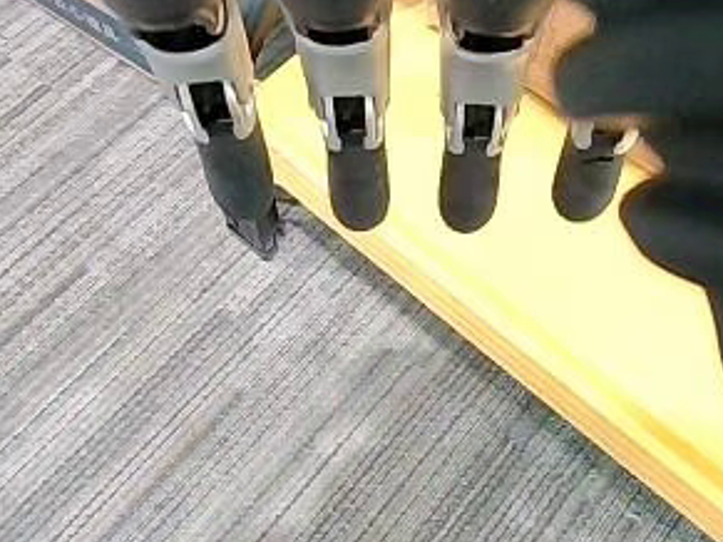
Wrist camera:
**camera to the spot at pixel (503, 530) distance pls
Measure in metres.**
0.551 metres.

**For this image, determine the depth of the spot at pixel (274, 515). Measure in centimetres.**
56.4 centimetres.

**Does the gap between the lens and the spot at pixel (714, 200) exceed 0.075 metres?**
No.

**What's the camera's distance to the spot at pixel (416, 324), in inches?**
24.9 inches.

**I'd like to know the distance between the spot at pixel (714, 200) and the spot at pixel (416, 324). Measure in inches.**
22.8 inches.

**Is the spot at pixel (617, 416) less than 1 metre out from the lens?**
Yes.

